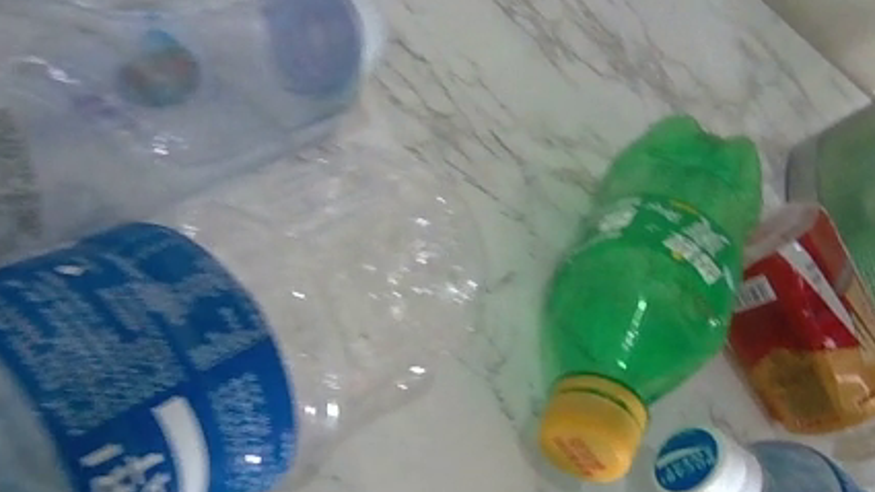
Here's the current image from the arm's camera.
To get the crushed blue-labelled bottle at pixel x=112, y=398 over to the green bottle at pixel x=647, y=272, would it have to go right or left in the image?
right
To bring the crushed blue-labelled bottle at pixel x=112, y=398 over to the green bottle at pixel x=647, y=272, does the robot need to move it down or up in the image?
up
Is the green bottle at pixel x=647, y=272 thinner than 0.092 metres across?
yes
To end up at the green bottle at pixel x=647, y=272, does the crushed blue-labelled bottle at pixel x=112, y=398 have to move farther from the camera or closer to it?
farther
